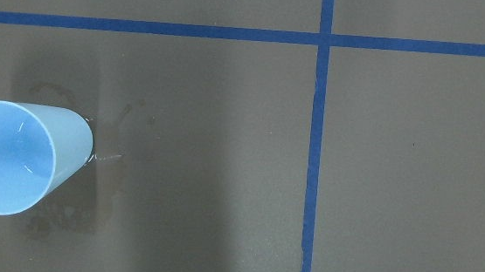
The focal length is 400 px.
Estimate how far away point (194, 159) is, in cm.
34.8
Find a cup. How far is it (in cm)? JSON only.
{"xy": [33, 146], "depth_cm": 34.4}
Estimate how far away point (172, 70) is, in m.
0.344
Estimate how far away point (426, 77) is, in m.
0.339
